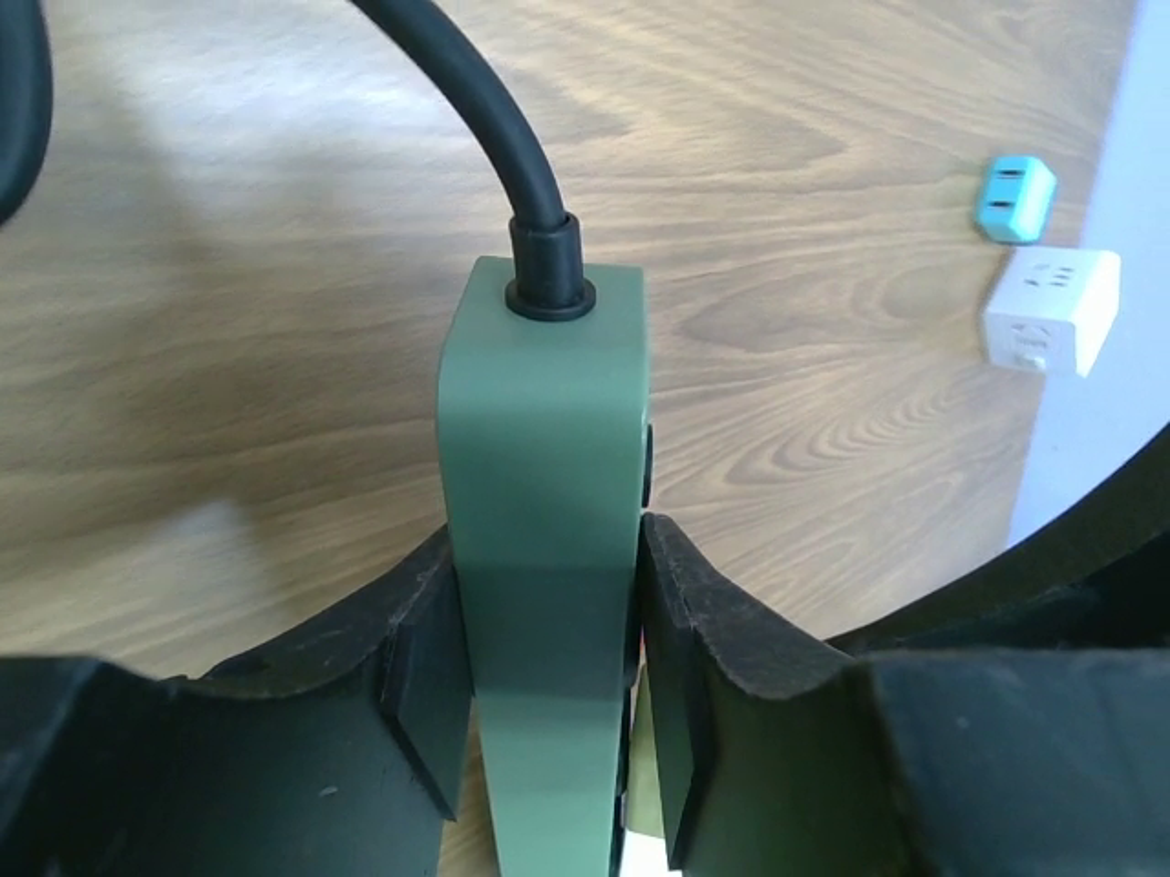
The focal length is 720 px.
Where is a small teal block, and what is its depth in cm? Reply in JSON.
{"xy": [1013, 209], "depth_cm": 40.3}
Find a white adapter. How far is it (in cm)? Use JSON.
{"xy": [1050, 311], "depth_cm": 43.8}
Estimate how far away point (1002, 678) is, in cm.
3.3
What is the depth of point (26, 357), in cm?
12.7
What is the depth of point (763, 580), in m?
0.35
